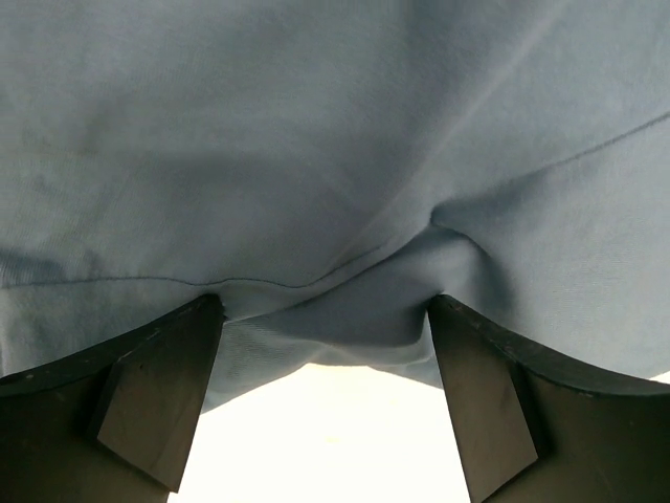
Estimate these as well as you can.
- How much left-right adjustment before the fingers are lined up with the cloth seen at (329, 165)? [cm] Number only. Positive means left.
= -0.3
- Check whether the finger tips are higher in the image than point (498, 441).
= yes
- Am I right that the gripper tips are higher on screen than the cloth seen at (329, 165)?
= no
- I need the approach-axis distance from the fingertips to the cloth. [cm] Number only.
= 1.5
